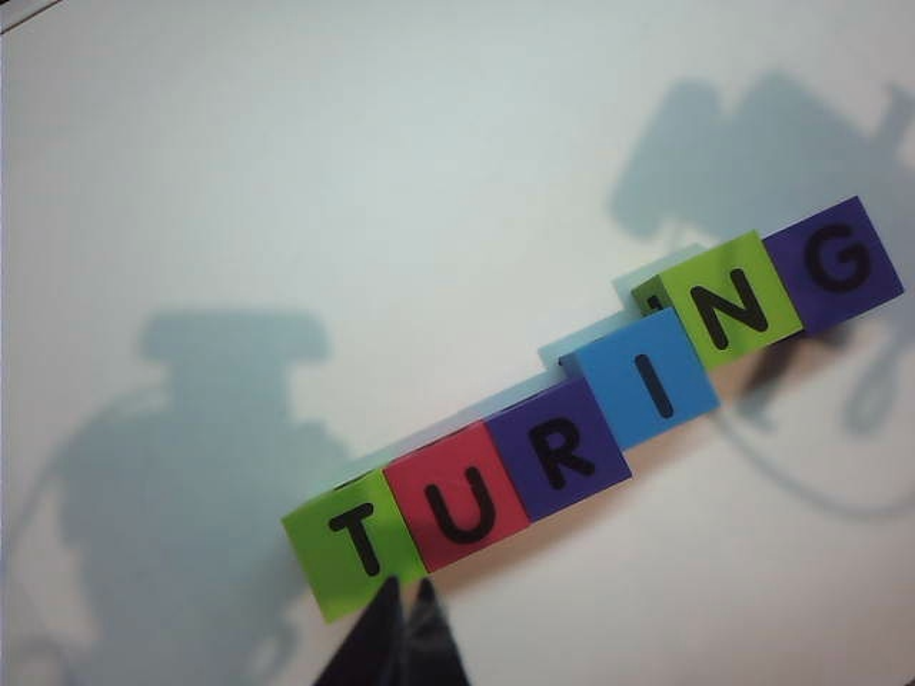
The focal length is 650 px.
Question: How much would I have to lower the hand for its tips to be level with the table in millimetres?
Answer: 249 mm

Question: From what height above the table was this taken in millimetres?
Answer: 346 mm

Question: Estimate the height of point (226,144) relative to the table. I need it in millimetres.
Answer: 0 mm

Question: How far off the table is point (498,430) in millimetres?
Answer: 51 mm

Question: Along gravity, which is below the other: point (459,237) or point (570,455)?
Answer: Point (459,237)

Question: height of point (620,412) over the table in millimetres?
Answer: 51 mm

